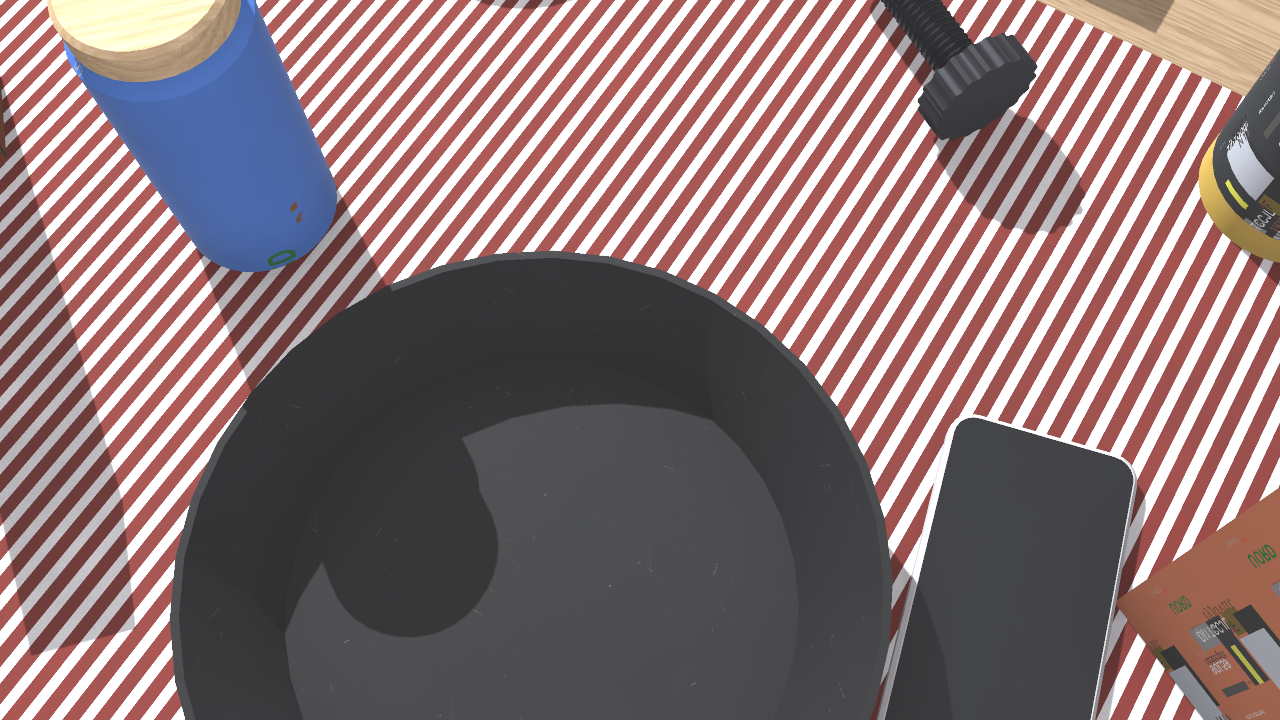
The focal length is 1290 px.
Q: In terms of distance from the camera, does point 672,338 exceed point 187,43? Answer in JSON.
A: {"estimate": true}
Q: For this photo, is point 85,326 or point 854,515 closer to the camera? Answer in JSON.
A: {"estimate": "point 854,515"}
Q: Camera-to-point 451,291 range (centimetres)? Round it. Answer in JSON.
A: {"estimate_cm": 48}
Q: 100cm — is point 246,143 closer than that to the camera? Answer in JSON.
A: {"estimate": true}
